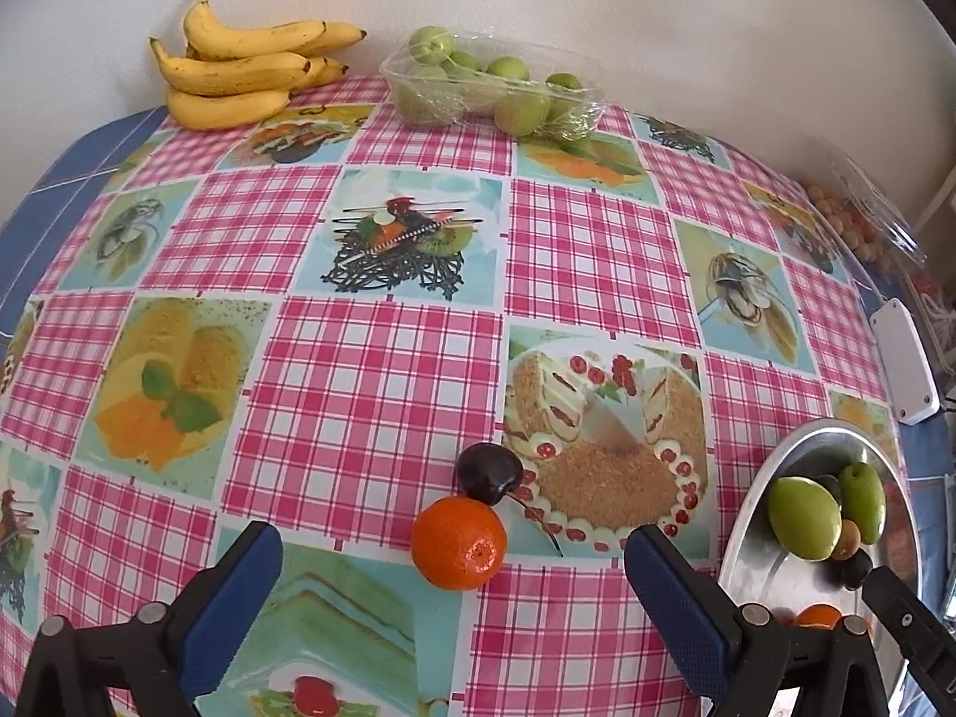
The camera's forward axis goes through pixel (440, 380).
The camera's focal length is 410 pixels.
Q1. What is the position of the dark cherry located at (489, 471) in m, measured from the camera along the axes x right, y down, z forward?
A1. [0.016, 0.027, 0.161]

